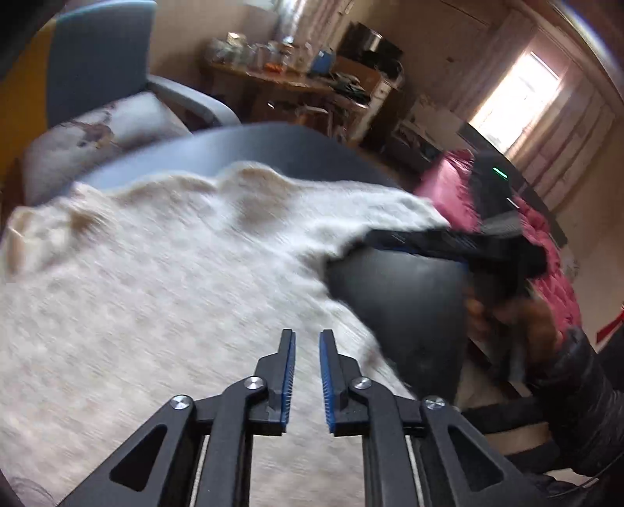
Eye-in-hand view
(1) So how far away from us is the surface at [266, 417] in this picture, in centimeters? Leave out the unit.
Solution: 6.3
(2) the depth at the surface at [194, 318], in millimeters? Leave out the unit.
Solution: 150
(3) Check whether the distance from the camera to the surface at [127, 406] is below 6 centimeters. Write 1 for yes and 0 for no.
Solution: 0
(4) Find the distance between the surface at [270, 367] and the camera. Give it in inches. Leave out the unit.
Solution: 3.3
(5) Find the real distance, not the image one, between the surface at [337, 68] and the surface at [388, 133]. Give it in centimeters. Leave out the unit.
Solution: 95.9
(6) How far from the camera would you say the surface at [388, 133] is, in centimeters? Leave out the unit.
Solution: 205.3
